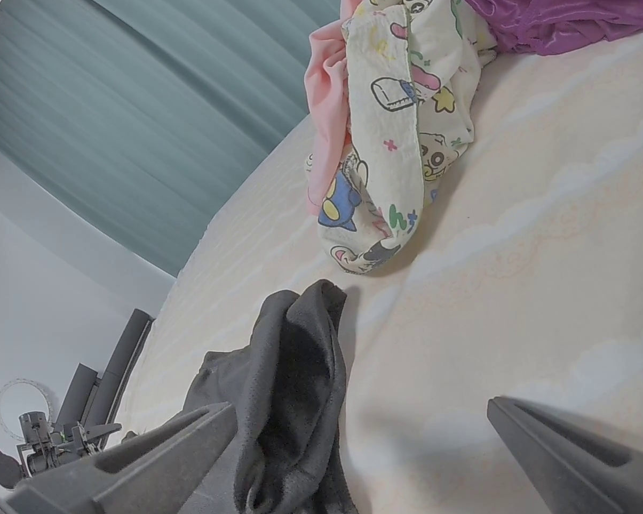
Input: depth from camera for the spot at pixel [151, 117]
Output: ~59.9 inches
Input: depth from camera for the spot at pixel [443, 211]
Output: ~5.9 inches
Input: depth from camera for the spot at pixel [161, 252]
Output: ~94.5 inches
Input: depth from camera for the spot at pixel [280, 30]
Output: ~45.5 inches
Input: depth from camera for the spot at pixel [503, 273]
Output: ~4.0 inches
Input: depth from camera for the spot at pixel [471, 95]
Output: ~7.3 inches
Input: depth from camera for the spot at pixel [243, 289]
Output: ~14.4 inches
